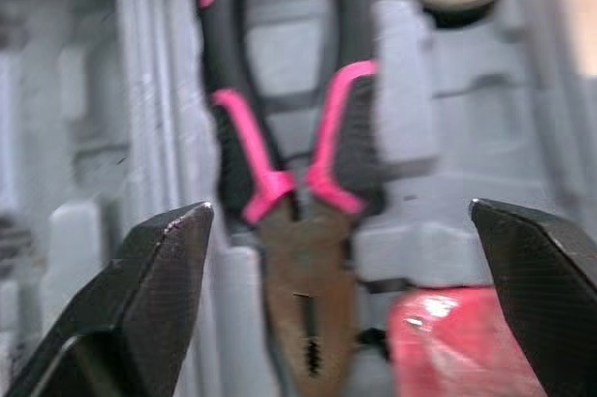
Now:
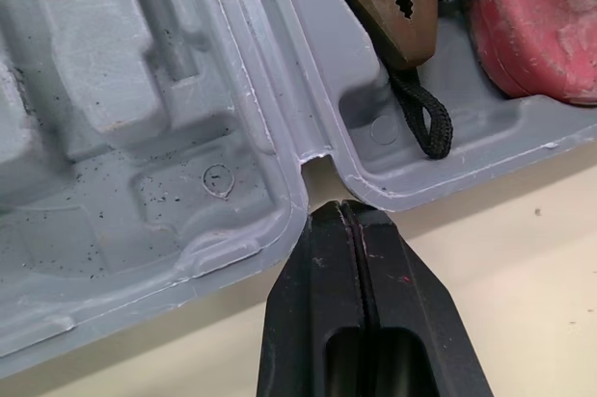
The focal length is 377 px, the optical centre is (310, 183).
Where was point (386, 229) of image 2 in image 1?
on the gripper
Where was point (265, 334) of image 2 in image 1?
on the gripper
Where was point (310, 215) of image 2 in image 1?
out of view
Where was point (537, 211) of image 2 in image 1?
out of view
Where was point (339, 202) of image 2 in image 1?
out of view
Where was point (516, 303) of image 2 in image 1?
out of view
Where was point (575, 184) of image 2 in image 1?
out of view
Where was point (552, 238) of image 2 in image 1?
out of view
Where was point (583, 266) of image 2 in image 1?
out of view
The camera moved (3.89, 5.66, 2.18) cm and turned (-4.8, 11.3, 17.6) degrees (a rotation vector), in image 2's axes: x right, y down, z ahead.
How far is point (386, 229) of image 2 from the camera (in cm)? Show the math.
In image 1: it moves with the camera, so can't triangulate
Depth ≈ 8.1 cm
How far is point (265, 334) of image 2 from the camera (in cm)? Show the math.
In image 1: it moves with the camera, so can't triangulate
Depth ≈ 5.9 cm
